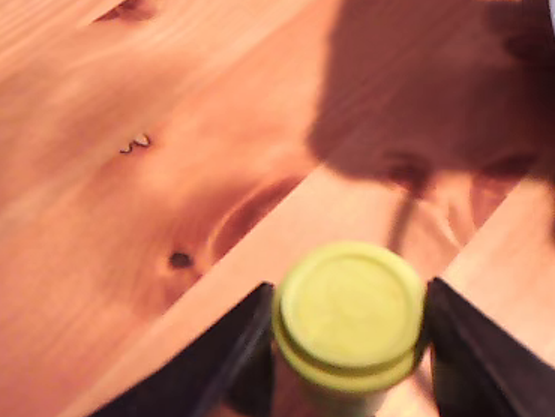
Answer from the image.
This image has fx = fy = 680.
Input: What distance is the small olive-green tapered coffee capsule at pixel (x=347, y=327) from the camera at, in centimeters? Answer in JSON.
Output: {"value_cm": 12.0}
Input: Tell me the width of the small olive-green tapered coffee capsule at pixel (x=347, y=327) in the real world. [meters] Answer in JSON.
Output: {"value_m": 0.028}
